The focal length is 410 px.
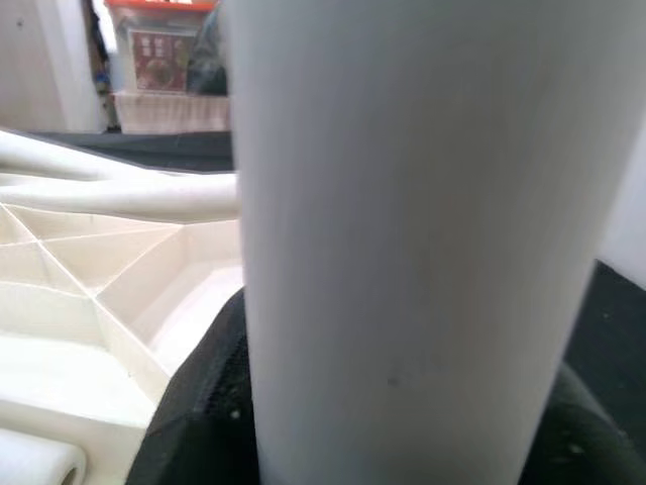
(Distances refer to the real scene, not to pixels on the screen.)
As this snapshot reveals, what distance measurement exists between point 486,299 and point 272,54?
4.2 cm

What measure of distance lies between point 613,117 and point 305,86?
37 millimetres

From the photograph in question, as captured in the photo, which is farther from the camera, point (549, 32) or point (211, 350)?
point (211, 350)

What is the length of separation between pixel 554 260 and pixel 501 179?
0.015 metres

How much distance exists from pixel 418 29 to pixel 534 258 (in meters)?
0.032

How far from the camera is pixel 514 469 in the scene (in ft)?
0.200

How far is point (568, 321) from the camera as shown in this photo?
0.200 feet

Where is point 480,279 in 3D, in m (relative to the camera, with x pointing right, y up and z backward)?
(0.020, -0.005, -0.053)

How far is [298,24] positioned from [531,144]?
0.101ft

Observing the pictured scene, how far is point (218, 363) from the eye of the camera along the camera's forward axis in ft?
0.205

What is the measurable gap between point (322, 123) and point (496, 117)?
0.066ft

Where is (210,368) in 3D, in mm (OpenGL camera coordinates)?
(-17, -20, -62)

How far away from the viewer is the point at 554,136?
4.8cm

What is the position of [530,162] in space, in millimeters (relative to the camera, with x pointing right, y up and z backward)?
(25, 9, -48)

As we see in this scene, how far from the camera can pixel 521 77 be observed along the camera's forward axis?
4.5 centimetres

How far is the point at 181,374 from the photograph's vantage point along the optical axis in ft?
0.204

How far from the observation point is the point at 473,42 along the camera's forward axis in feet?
0.145

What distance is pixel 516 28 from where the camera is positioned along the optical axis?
0.044 meters

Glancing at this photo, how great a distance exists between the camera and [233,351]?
0.212 ft

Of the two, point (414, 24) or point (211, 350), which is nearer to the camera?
point (414, 24)
